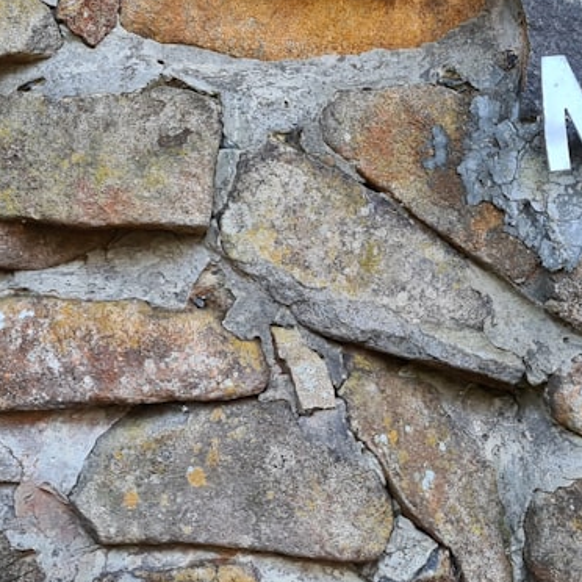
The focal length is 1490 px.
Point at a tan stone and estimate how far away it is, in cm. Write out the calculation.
Location: (288, 8)
Edge pixels: (125, 2), (482, 11)
Span in the image = sqrt((482 - 125)**2 + (11 - 2)**2) = 357 px
Actual span ~ 30.8 cm
Depth = focal length * actual span / span in the image = 1490 * 30.8 / 357 = 128.5 cm
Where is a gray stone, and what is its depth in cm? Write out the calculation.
Location: (233, 482)
Edge pixels: (86, 470), (387, 498)
Span in the image = sqrt((387 - 86)**2 + (498 - 470)**2) = 302 px
Actual span ~ 25.0 cm
Depth = focal length * actual span / span in the image = 1490 * 25.0 / 302 = 123.3 cm
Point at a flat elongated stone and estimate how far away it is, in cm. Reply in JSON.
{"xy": [27, 357], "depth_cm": 122.4}
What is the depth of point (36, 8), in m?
1.256
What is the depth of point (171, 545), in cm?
123.1
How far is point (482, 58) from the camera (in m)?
1.290
